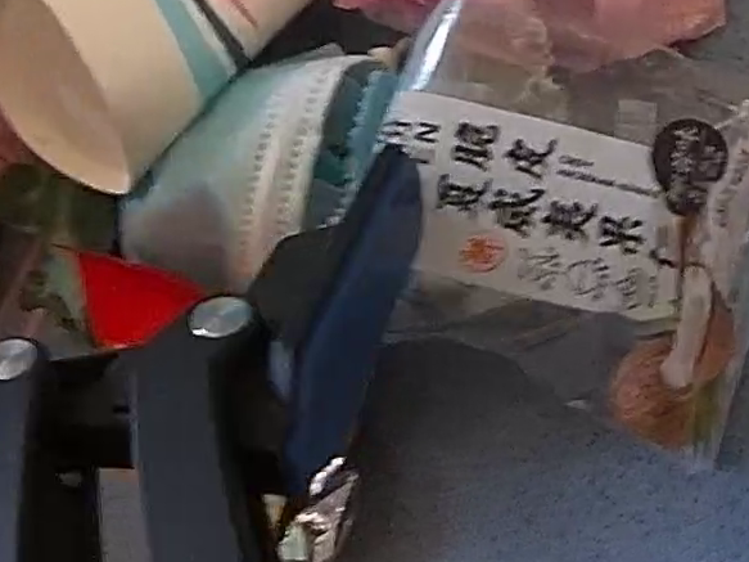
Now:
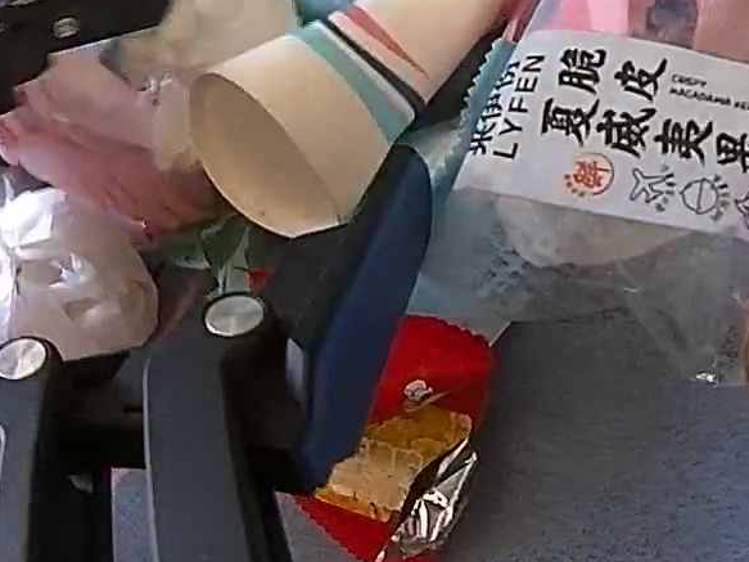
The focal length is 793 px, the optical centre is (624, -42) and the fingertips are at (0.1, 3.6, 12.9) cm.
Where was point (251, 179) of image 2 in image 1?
[55, 124]
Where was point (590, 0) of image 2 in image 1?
out of view
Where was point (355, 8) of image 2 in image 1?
out of view
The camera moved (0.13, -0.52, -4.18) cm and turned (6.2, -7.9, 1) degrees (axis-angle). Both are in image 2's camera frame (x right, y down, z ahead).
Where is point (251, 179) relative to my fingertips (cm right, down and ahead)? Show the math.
Match in image 1: (55, 124)
Lens distortion: too large to triangulate
Estimated depth ≈ 18.4 cm
Right of the camera ≈ -9.7 cm
Down from the camera ≈ 5.7 cm
Offset = (right, down, depth) - fingertips = (-9.7, 5.7, 18.4) - (0.1, 3.6, 12.9) = (-9.8, 2.1, 5.5) cm
Between the fingers? no
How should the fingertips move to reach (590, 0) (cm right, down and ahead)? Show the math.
Match in image 1: out of view, so can't triangulate
Estimated depth ≈ 19.5 cm
Right of the camera = (x - centre x) × depth / focal length = (590 - 624) × 19.5 / 793 = -0.8 cm
Down from the camera = (y - centre y) × depth / focal length = (0 - (-42)) × 19.5 / 793 = 1.0 cm
Offset = (right, down, depth) - fingertips = (-0.8, 1.0, 19.5) - (0.1, 3.6, 12.9) = (-0.9, -2.6, 6.6) cm
Between the fingers? no
